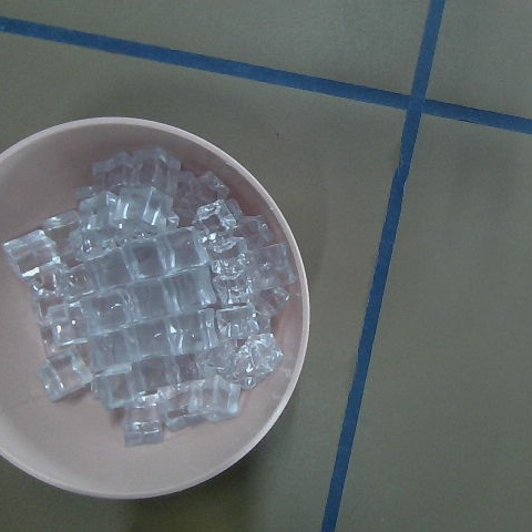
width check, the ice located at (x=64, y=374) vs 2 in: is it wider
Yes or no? no
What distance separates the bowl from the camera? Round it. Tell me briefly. In camera coordinates, the bowl has a depth of 12 in.
